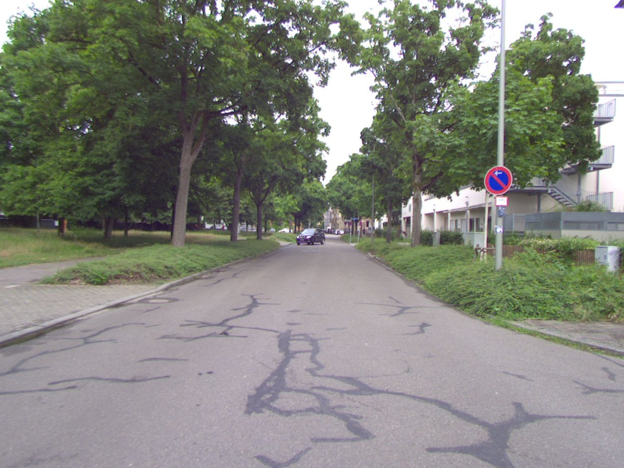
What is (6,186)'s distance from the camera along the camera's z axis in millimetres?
21594

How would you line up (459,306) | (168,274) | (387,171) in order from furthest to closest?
(387,171) → (168,274) → (459,306)

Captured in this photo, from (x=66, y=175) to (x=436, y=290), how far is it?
18463 mm

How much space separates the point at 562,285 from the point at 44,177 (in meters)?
22.4

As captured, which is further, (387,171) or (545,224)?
(387,171)

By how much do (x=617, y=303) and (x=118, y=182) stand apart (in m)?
19.9

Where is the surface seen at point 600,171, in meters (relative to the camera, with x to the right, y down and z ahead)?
(20.16, -4.21, 33.94)

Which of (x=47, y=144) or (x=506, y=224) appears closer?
(x=47, y=144)

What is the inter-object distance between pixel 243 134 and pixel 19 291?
13359 millimetres

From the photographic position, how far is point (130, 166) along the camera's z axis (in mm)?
22084

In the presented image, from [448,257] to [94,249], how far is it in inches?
606

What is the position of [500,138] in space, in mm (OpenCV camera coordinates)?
(5131, -2523, 13147)

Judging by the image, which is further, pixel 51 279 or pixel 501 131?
pixel 501 131

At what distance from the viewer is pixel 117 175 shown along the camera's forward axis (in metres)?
22.8

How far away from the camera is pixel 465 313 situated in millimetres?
9059

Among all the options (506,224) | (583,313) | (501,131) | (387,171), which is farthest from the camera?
(387,171)

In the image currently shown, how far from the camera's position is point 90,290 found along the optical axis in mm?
10415

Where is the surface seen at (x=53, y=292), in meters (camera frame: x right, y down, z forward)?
(-5.51, 1.21, 9.81)

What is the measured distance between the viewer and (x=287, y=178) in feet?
137

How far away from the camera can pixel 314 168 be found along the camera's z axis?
37.6 meters

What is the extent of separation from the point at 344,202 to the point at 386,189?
2582 centimetres

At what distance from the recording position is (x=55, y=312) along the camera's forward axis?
25.6 feet

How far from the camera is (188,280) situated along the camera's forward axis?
13.8m
